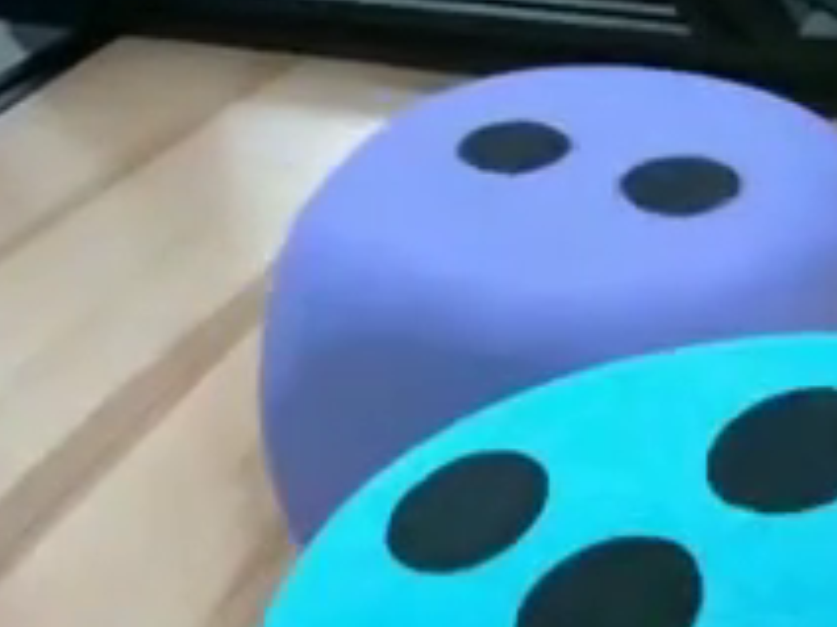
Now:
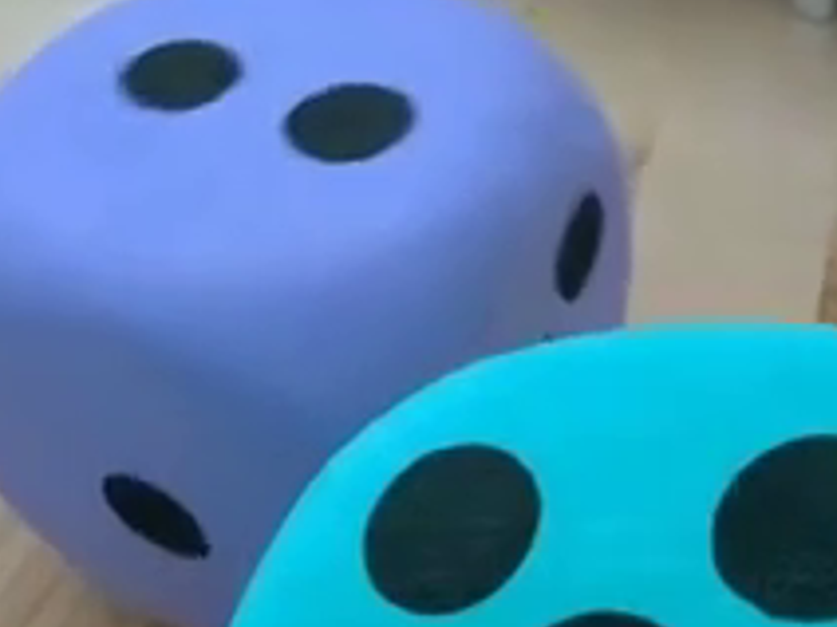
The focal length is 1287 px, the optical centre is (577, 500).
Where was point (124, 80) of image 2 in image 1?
[463, 150]
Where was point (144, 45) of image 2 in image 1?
[477, 124]
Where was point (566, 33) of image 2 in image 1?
hidden
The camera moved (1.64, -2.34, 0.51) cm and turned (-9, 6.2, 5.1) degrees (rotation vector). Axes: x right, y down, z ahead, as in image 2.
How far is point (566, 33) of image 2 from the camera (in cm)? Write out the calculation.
Match in image 1: hidden, so can't triangulate
Depth by eye: about 32.4 cm
